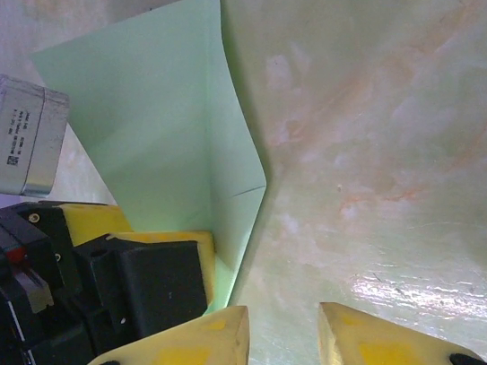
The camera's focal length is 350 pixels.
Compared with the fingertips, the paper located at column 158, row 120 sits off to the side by 7 cm left.
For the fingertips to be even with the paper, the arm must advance 12 cm.
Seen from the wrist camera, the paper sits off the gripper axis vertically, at 2 cm up.
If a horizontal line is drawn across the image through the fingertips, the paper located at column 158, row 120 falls above it.
